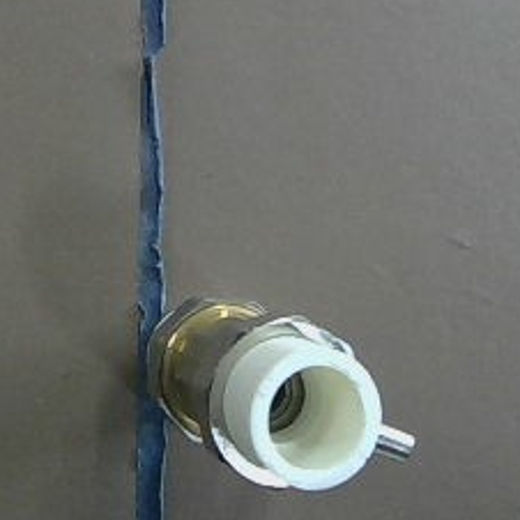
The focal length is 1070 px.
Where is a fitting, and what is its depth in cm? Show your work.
Position in the image: (240, 364)
Opposite edges: (231, 464), (325, 331)
Size in pixels = sqrt((325 - 231)**2 + (464 - 331)**2) = 163 px
Actual size ~ 3.9 cm
Distance = focal length * actual size / size in pixels = 1070 * 3.9 / 163 = 25.6 cm
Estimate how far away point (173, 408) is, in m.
0.303
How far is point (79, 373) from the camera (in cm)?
32.8
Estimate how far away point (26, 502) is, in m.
0.322
